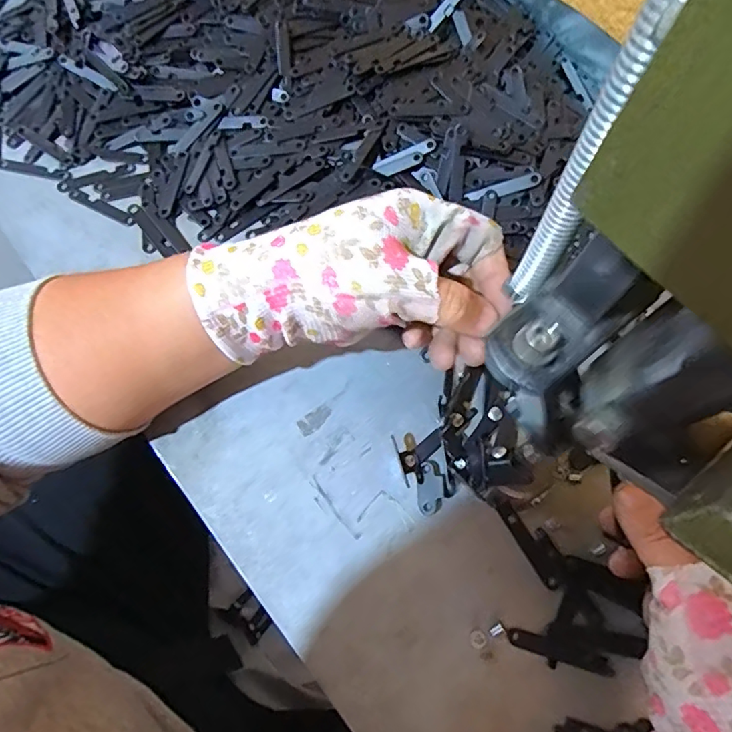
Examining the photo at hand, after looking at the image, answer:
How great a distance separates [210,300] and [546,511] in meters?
0.211

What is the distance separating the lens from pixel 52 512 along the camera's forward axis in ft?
1.499

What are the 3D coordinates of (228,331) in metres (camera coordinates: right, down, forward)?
(-0.065, -0.016, 0.251)

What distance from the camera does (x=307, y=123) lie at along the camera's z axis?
360 millimetres

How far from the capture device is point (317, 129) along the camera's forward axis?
14.16 inches

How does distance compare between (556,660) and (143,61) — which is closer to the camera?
(556,660)

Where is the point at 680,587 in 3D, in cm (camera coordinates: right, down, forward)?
(11.7, 8.3, 19.8)

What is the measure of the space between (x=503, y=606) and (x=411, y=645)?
0.052 meters

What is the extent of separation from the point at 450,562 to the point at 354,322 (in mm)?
141

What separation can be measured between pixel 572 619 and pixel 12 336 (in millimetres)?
309

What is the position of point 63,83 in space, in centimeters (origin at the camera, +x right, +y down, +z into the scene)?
(-21.7, -20.3, 38.2)

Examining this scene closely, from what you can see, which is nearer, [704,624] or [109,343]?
[704,624]

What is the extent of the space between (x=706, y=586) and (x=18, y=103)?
0.497m

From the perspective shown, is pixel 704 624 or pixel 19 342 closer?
pixel 704 624

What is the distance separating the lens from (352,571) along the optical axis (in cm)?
28.2

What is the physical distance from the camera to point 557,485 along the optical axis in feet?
0.989

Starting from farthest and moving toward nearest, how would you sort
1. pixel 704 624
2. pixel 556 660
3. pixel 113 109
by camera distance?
pixel 113 109, pixel 556 660, pixel 704 624

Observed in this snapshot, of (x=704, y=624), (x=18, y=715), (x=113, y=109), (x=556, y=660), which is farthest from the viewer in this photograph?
(x=113, y=109)

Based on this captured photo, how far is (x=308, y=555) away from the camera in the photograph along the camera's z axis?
0.933 feet

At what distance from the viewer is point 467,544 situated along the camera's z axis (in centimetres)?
28.7

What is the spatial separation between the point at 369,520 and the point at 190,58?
34.1 cm

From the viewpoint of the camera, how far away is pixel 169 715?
0.329 m

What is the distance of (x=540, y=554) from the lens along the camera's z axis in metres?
0.287
